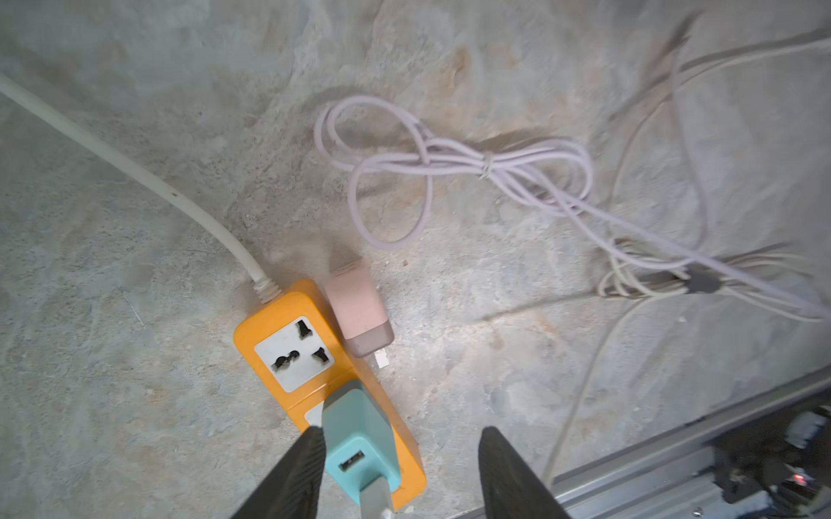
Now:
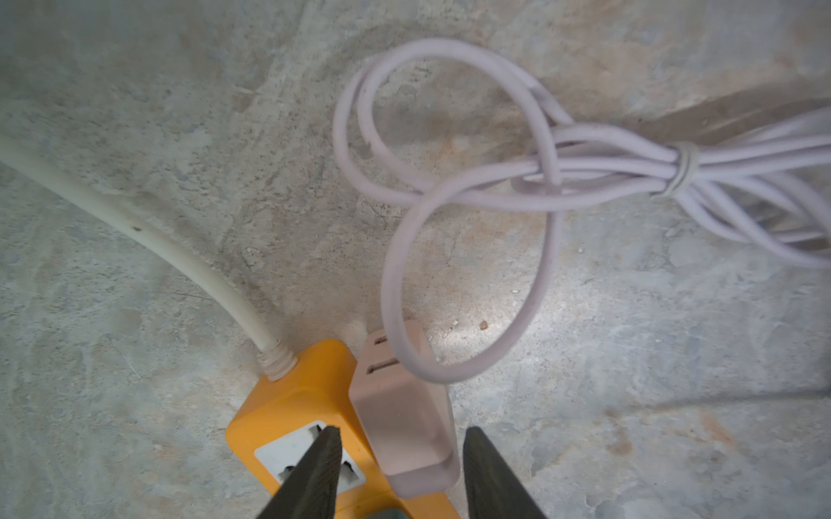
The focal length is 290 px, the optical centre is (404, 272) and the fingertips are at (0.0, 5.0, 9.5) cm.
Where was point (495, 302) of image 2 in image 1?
[410, 247]
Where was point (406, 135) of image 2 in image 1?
[352, 144]
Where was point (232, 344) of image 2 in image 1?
[228, 288]
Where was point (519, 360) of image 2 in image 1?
[429, 286]
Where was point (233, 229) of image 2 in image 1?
[236, 202]
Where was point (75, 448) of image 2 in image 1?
[61, 405]
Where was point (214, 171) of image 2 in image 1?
[226, 163]
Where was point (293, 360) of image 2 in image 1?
[279, 290]
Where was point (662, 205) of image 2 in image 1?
[490, 187]
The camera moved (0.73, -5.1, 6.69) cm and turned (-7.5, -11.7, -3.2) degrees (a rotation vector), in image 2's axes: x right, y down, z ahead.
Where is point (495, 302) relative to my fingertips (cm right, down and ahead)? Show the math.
In image 1: (410, 247)
Lens distortion: small
With the camera's turn undone = (410, 247) rotated by (7.5, 11.7, 3.2) degrees = (474, 209)
Shift in y = 209 - 302 = -93 px
Pixels from centre = 209 - 272 = -63 px
Depth = (focal length · move down - pixels from centre · move ahead) / shift = (290 · (-5.1) - (-63) · 6.69) / (-93) = (-1479 - (-421.47)) / (-93) = -1057.53 / (-93) = 11.4 cm
Right of the camera = (x - centre x) · depth / focal length = (495 - 404) · 11.4 / 290 = 3.6 cm
Down from the camera = (y - centre y) · depth / focal length = (302 - 272) · 11.4 / 290 = 1.2 cm
Offset = (right, down, depth) - fingertips = (3.6, 1.2, 11.4) - (0.0, 5.0, 9.5) = (3.6, -3.8, 1.9) cm
If I closed now, would that point be between the fingertips? no
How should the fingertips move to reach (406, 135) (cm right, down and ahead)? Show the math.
In image 1: (352, 144)
Lens distortion: small, but non-square pixels can throw off triangulation
Depth ≈ 10.0 cm
Right of the camera ≈ 0.1 cm
Down from the camera ≈ -4.4 cm
Offset = (right, down, depth) - fingertips = (0.1, -4.4, 10.0) - (0.0, 5.0, 9.5) = (0.1, -9.4, 0.5) cm
If I closed now, would that point be between the fingertips? no
